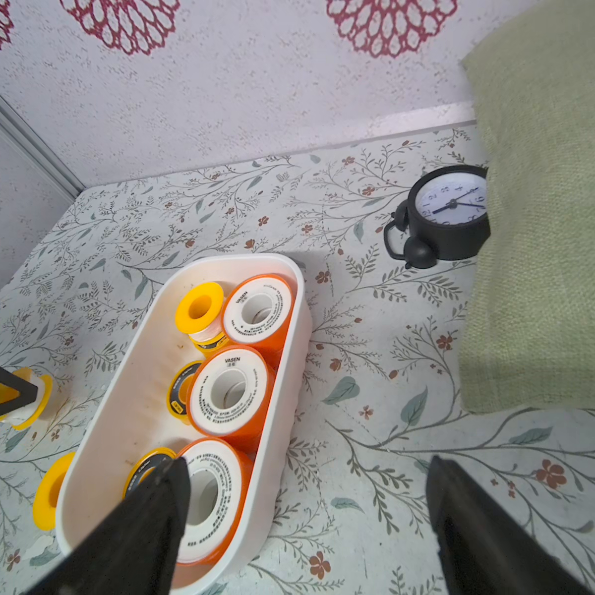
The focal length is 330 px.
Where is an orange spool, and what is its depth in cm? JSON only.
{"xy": [259, 306], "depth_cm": 32.3}
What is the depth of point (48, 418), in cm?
38.6
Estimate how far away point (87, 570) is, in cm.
6.0
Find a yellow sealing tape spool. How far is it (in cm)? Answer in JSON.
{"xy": [47, 492], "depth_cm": 30.1}
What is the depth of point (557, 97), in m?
0.223
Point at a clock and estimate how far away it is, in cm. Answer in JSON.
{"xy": [441, 211], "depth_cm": 33.0}
